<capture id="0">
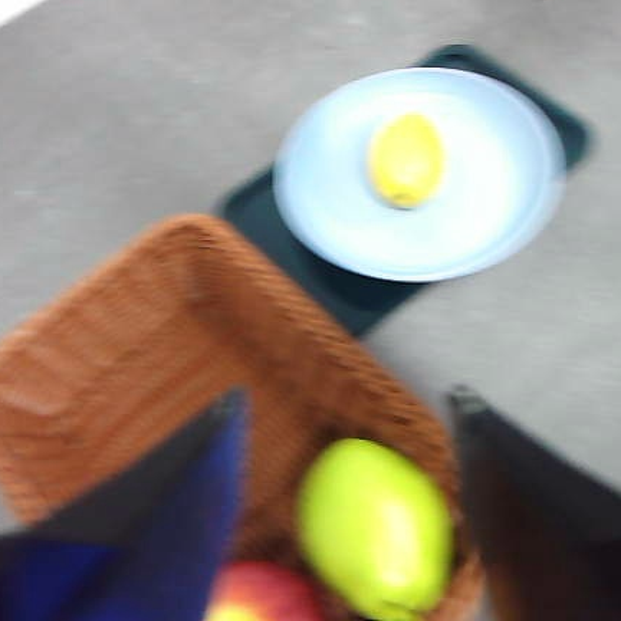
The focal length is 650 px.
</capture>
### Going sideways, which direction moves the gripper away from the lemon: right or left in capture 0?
left

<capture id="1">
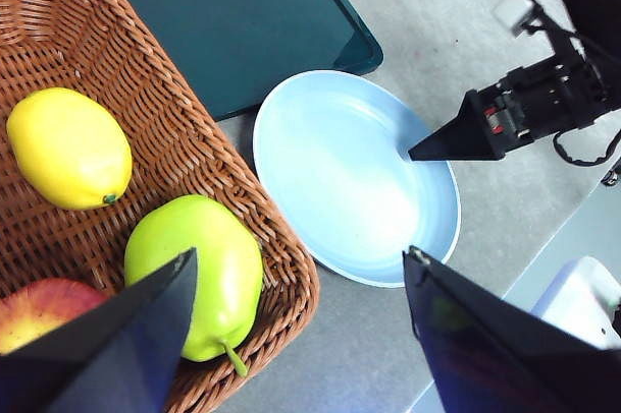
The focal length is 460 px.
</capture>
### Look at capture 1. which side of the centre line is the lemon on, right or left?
left

